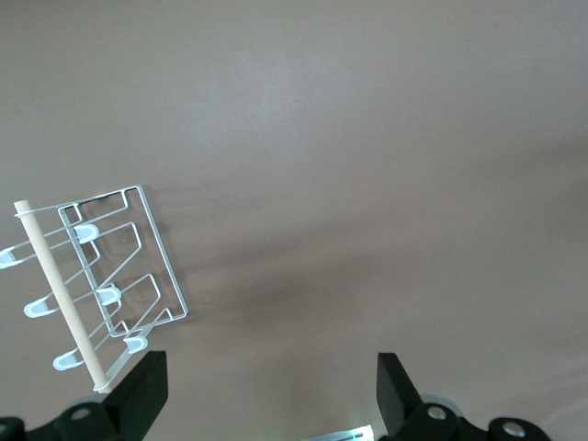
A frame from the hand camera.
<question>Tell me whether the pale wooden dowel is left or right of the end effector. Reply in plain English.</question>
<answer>From the hand's current position, the pale wooden dowel is to the left.</answer>
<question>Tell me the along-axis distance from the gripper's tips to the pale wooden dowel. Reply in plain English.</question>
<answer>The approach depth from the fingertips to the pale wooden dowel is about 8.8 inches.</answer>
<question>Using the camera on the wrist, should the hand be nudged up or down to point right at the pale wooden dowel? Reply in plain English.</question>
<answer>Judging by the wrist camera, the tool tip reaches alignment with the pale wooden dowel by moving up.</answer>
